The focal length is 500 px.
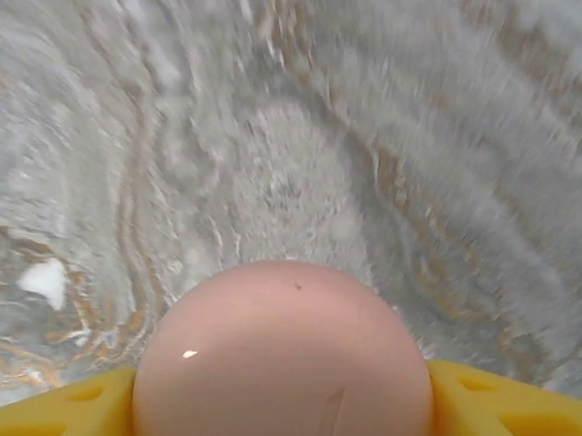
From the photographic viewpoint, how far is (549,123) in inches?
9.08

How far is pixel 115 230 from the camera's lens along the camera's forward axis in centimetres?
21.2

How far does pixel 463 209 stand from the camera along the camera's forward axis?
221mm

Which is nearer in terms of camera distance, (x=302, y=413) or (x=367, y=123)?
(x=302, y=413)

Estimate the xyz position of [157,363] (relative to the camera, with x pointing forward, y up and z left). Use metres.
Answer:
(0.076, -0.022, 0.020)

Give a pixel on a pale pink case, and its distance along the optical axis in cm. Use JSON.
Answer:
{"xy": [284, 384], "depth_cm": 7.3}

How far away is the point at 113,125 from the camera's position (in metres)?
0.22

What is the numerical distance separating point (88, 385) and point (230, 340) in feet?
0.09

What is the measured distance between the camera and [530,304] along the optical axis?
21.4cm

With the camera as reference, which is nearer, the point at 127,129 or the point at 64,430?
the point at 64,430

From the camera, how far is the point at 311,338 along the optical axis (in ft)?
0.24

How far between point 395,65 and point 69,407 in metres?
0.20

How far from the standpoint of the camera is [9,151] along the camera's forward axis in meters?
0.22

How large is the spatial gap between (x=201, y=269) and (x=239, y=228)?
24 millimetres

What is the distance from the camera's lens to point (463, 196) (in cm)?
22.2

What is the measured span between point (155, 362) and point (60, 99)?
18.5 centimetres

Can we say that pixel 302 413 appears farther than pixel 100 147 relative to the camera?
No

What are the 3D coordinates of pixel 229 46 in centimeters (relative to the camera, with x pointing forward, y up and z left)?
(23.1, 8.1, 2.9)
